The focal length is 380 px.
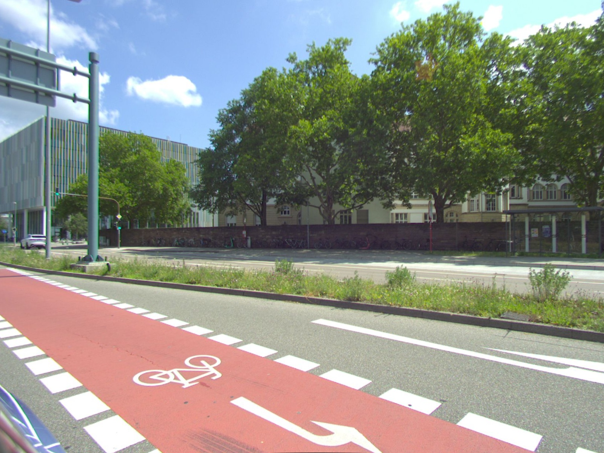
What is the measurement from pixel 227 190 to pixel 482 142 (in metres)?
21.9

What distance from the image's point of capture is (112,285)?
1035cm

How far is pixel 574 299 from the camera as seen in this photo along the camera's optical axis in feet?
18.6

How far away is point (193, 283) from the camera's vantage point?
31.6 feet

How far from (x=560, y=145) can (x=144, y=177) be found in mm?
49756

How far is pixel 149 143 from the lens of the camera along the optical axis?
5534cm

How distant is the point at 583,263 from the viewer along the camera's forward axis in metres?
16.1

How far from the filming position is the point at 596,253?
74.7ft

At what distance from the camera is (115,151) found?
53.5m

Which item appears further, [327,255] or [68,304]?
[327,255]

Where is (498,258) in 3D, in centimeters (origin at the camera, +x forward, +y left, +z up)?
(2033, -1085, -170)

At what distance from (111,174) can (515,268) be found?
4930 cm

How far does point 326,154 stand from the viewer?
86.9 ft

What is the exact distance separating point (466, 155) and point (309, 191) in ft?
62.2

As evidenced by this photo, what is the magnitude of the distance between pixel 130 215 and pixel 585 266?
52.8 meters

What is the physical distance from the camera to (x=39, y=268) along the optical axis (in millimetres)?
14924

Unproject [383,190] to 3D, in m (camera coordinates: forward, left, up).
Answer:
(38.03, -8.32, 3.54)

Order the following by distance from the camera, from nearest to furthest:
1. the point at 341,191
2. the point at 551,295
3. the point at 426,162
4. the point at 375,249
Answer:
the point at 551,295, the point at 426,162, the point at 375,249, the point at 341,191

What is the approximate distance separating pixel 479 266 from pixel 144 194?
45.8 metres

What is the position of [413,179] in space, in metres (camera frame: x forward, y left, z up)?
(26.47, -7.99, 3.27)

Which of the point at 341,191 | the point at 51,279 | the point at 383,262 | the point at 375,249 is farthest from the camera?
the point at 341,191

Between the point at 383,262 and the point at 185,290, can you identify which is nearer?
the point at 185,290

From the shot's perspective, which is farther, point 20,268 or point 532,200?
point 532,200
